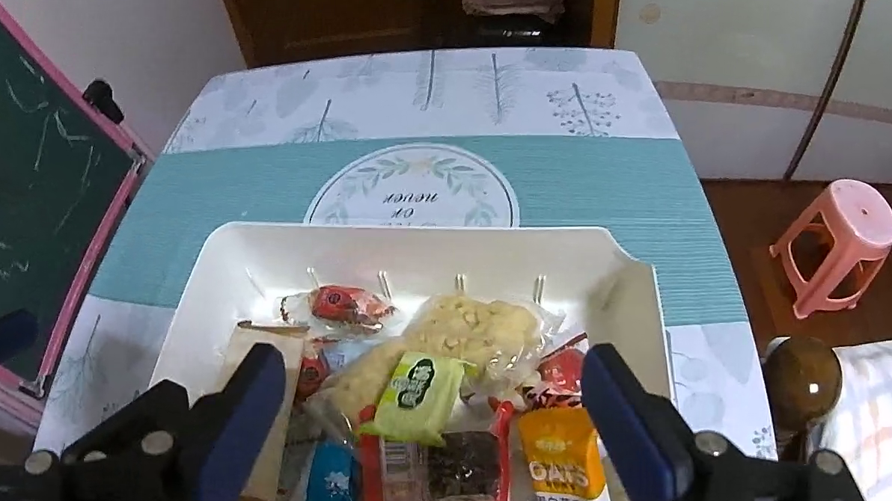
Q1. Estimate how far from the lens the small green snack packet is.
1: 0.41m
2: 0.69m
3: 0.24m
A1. 3: 0.24m

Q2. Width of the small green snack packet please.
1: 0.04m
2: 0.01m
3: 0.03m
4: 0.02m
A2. 1: 0.04m

